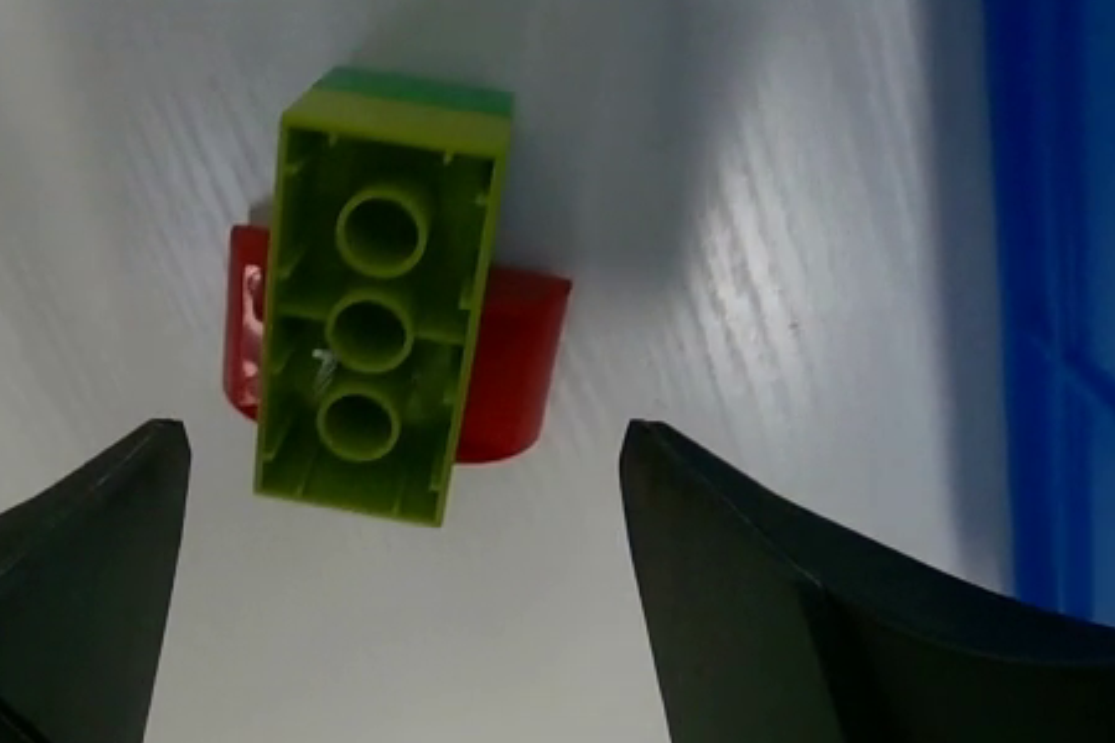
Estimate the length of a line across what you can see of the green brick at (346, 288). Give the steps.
Actual size: about 3.1 cm
Endpoints: (268, 276), (479, 310)
Size in the image = sqrt((479 - 268)^2 + (310 - 276)^2) = 214 px
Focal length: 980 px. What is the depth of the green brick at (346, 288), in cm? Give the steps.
Distance from the camera = focal length * actual size / size in the image = 980 * 3.1 / 214 = 14.2 cm
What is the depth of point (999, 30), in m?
0.150
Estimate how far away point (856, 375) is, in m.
0.182
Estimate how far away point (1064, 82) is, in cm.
13.9
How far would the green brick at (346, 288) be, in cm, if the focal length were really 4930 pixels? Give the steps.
Distance from the camera = focal length * actual size / size in the image = 4930 * 3.1 / 214 = 71.4 cm
